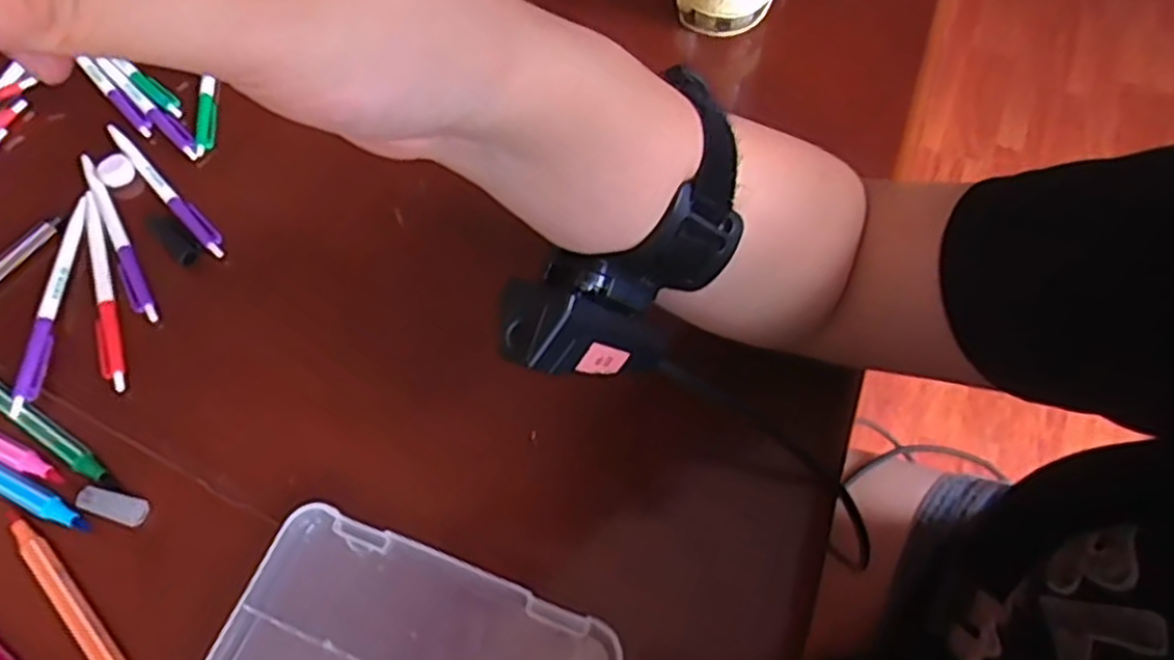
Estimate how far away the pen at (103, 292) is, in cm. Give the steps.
Edges: (90, 191), (114, 391)
Actual size across the view ≈ 11.1 cm
Size in pixels = √((114 − 90)² + (391 − 191)²) = 201 px
Focal length ≈ 760 px
Depth = focal length × actual size / size in pixels = 760 × 11.1 / 201 = 42.0 cm
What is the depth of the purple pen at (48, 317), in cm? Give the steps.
Edges: (85, 195), (16, 418)
Actual size across the view ≈ 12.7 cm
Size in pixels = √((85 − 16)² + (418 − 195)²) = 233 px
Depth = focal length × actual size / size in pixels = 760 × 12.7 / 233 = 41.4 cm
